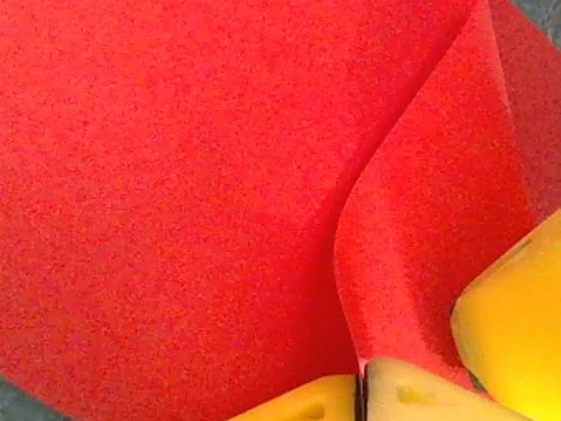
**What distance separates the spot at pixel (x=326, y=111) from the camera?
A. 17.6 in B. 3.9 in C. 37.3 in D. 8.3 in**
B.

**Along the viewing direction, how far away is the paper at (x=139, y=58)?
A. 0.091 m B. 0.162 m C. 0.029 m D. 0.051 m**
A.

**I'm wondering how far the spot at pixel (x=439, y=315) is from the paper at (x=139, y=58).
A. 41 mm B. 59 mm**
B.

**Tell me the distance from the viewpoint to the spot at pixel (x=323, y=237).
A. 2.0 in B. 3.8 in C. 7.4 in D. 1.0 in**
B.

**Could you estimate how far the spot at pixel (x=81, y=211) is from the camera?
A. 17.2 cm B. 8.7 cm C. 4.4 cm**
B.

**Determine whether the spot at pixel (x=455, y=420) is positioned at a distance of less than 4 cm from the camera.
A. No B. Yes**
A.

